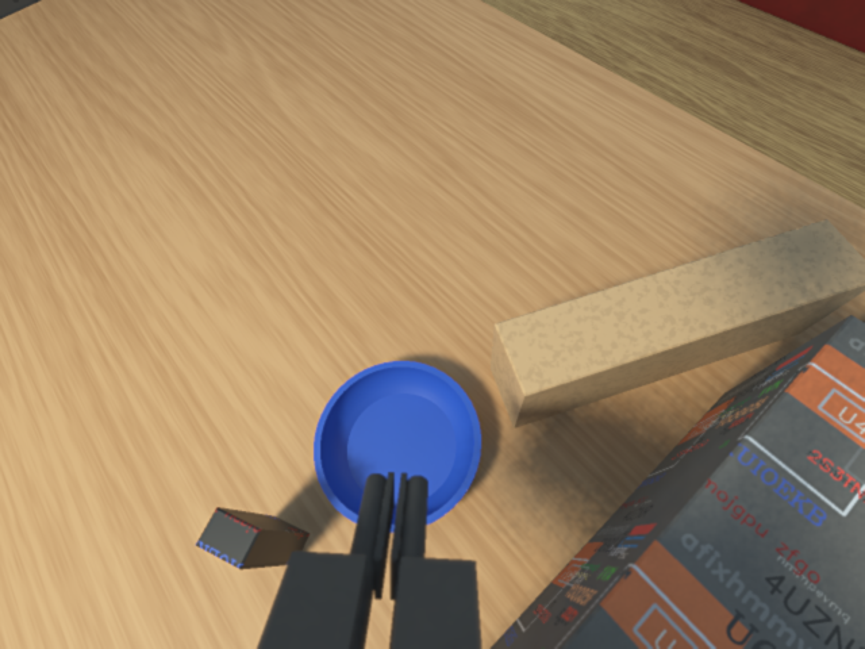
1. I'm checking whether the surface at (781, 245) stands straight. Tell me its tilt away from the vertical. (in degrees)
90°
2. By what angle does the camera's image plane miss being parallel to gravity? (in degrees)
63°
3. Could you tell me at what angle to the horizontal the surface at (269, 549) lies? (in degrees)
90°
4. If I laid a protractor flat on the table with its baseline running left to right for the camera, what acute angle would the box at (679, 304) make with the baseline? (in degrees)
17°
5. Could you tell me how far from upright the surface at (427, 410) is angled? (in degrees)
90°
